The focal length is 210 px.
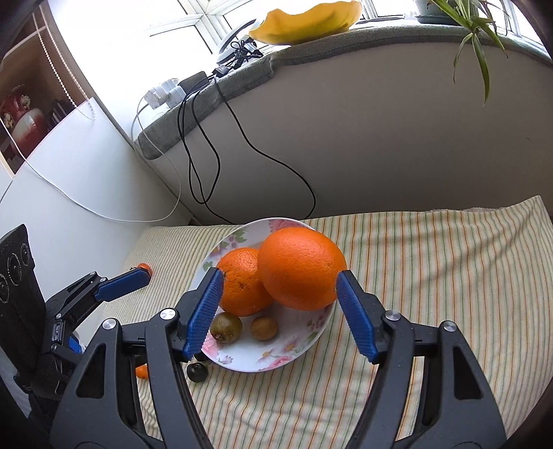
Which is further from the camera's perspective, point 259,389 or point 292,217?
point 292,217

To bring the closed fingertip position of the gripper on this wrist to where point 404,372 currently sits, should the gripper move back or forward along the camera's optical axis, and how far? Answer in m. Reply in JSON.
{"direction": "back", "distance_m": 0.087}

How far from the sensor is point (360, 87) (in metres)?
0.243

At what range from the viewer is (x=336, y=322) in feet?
0.595

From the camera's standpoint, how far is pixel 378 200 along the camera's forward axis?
15.79 inches

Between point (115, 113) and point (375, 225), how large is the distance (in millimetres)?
661

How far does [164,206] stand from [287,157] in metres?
0.420

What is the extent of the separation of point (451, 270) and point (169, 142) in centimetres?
55.0

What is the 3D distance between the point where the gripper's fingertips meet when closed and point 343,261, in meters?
0.052

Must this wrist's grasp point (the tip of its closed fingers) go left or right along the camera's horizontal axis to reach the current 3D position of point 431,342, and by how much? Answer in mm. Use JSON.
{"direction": "right", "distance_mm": 60}

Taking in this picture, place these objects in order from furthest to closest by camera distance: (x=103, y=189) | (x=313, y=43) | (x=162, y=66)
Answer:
(x=162, y=66) > (x=103, y=189) > (x=313, y=43)

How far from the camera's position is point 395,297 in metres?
0.169

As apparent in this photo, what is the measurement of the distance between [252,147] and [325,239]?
28.2cm

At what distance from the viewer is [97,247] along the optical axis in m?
0.384

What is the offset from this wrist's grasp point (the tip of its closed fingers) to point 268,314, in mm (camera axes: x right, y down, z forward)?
(-11, 65, 81)

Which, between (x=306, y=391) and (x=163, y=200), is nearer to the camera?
(x=306, y=391)

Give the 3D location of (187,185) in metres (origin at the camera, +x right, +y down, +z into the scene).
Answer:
(-0.244, -0.089, 0.531)

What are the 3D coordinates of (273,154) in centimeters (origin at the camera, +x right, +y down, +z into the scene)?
(-0.8, -12.0, 38.5)

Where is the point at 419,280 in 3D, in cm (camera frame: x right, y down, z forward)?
(13.5, 6.0, 16.4)

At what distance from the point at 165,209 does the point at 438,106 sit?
70.1 centimetres

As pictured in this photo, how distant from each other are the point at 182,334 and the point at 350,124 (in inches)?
13.18

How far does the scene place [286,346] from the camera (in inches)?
6.45

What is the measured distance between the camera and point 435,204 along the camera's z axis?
0.356m

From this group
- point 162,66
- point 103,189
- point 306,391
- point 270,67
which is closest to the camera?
point 306,391

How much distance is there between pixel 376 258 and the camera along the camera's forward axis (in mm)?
204

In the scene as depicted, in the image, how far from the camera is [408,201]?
1.232ft

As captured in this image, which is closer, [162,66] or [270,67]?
[270,67]
